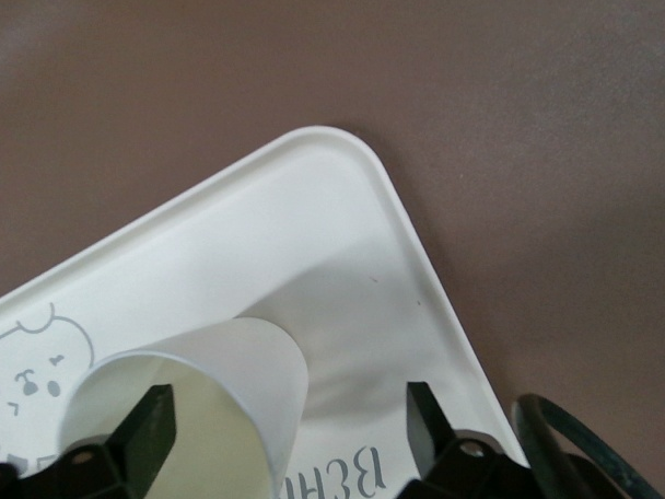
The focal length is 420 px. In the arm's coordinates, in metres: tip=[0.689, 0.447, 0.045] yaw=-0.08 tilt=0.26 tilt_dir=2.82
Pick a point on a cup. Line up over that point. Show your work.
Cup: pixel (238, 380)
Going straight down, the gripper lands at: (289, 392)
Offset right in the image: about -0.008 m
Offset up in the image: about 0.015 m
Image right, in the arm's axes = (cos(yaw), sin(yaw)) = (cos(-0.08), sin(-0.08)) = (0.997, -0.080)
Image up, in the arm's axes = (-sin(yaw), cos(yaw)) = (0.080, 0.997)
Move = offset right * image right + offset up * image up = -0.008 * (0.997, -0.080) + 0.015 * (0.080, 0.997) = (-0.007, 0.016) m
Goal = tip + move = (0.689, 0.447) + (-0.007, 0.016) = (0.682, 0.463) m
Distance to move = sqrt((-0.007)^2 + 0.016^2) = 0.017 m
Already lined up (within 0.02 m)? 0.017 < 0.02, so yes
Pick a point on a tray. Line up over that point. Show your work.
Tray: pixel (326, 215)
Going straight down, the gripper lands at: (289, 392)
Offset right in the image: about 0.006 m
Offset up in the image: about 0.069 m
Image right, in the arm's axes = (cos(yaw), sin(yaw)) = (cos(-0.08), sin(-0.08)) = (0.997, -0.080)
Image up, in the arm's axes = (-sin(yaw), cos(yaw)) = (0.080, 0.997)
Move = offset right * image right + offset up * image up = 0.006 * (0.997, -0.080) + 0.069 * (0.080, 0.997) = (0.012, 0.068) m
Goal = tip + move = (0.689, 0.447) + (0.012, 0.068) = (0.701, 0.515) m
Distance to move = sqrt(0.012^2 + 0.068^2) = 0.069 m
Already lined up (within 0.02 m)? 0.069 >= 0.02, so no
